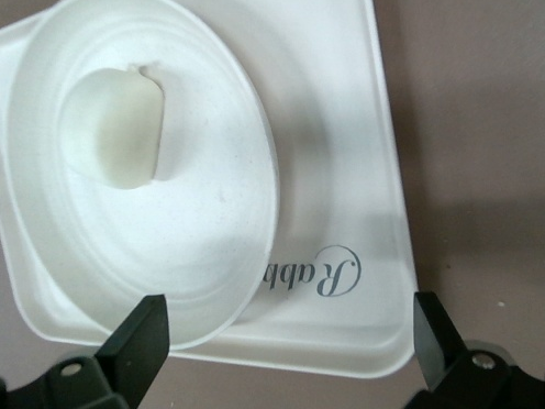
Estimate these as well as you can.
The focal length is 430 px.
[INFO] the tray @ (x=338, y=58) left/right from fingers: right by 2.1 cm
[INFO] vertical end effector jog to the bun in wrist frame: up by 6.3 cm
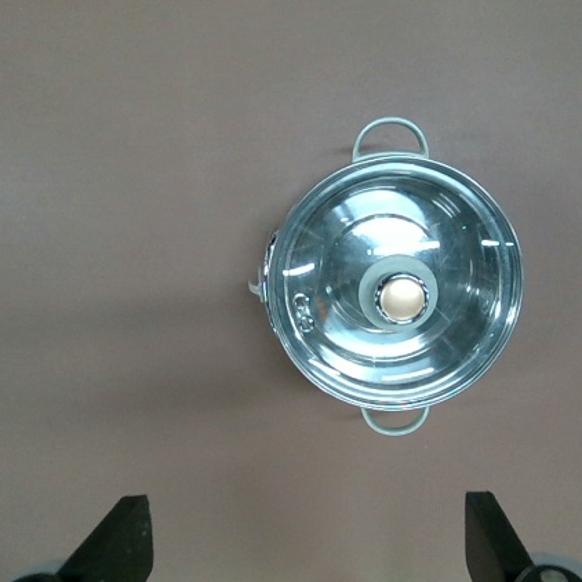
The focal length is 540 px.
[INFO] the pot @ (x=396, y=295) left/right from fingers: right by 5.8 cm
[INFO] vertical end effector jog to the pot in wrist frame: up by 3.7 cm
